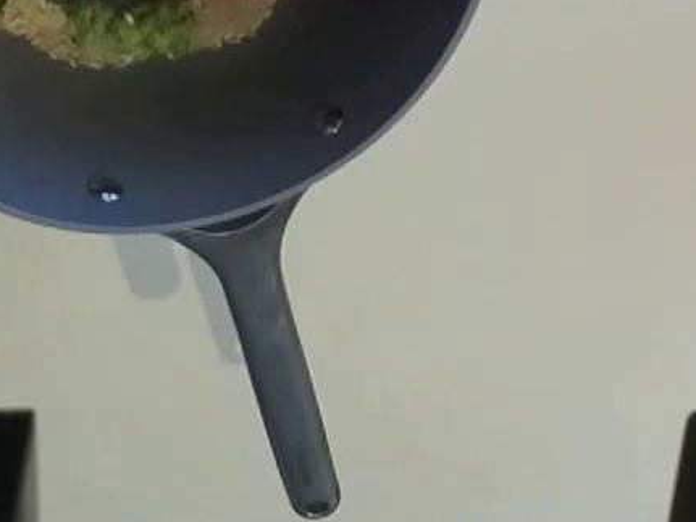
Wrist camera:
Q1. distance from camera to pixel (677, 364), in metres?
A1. 0.791m

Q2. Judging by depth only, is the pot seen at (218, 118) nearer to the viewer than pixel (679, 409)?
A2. Yes

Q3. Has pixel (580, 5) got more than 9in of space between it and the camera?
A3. Yes

